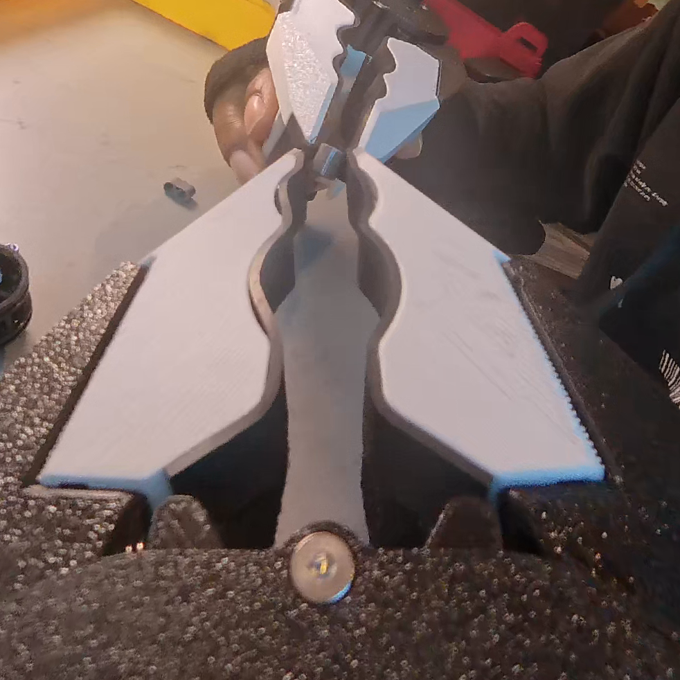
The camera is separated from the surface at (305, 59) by 16 cm.
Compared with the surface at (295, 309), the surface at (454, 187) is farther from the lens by 11 cm.
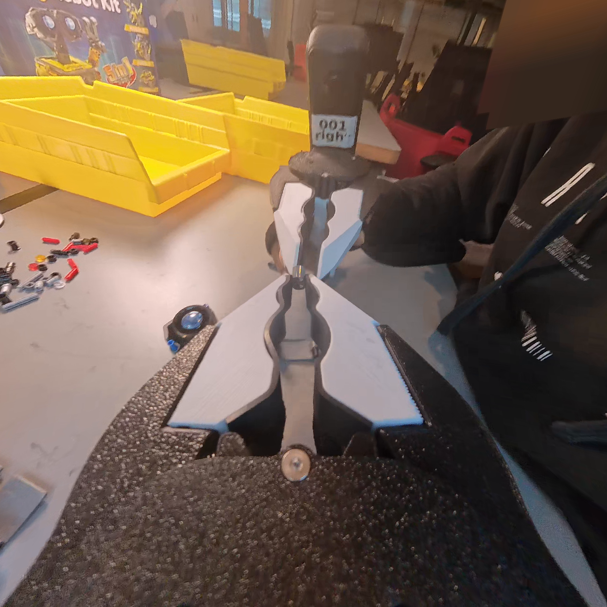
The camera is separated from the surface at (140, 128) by 47 cm.
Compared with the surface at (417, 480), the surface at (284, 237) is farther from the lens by 13 cm.
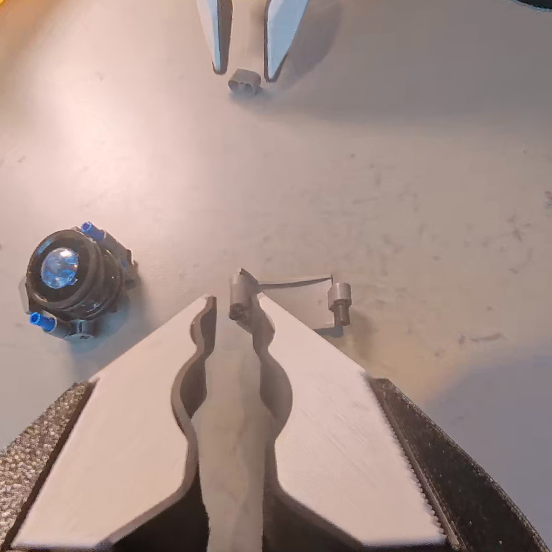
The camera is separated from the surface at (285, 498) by 7 cm.
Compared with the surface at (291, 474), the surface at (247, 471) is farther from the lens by 7 cm.
